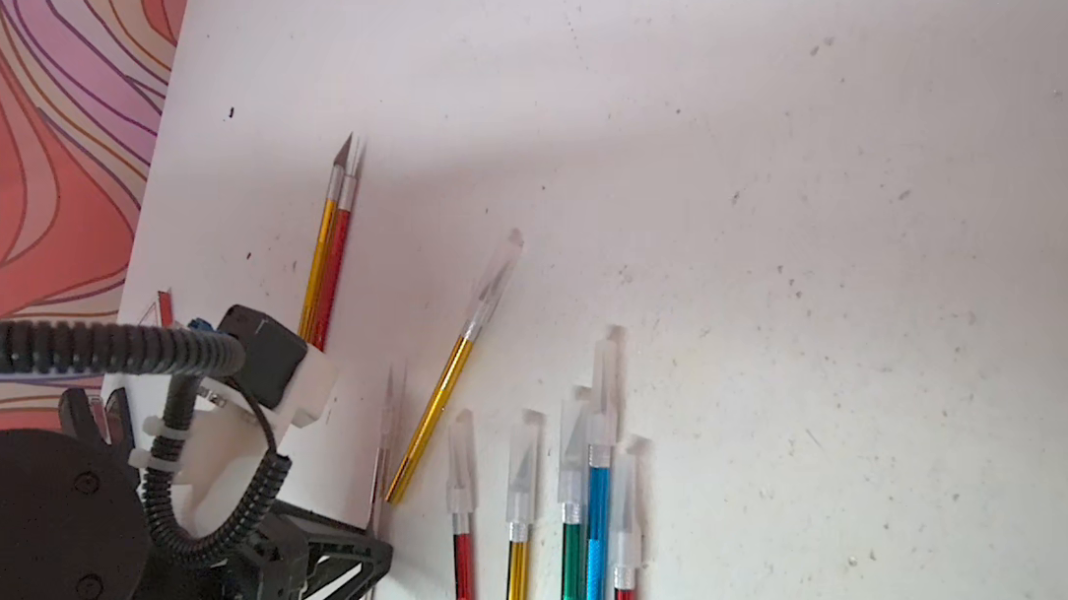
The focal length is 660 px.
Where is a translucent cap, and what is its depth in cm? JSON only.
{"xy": [492, 282], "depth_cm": 33.6}
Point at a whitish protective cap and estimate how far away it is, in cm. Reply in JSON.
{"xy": [466, 426], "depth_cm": 33.3}
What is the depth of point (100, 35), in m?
0.665
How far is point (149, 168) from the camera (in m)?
0.714
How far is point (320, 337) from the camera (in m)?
0.420
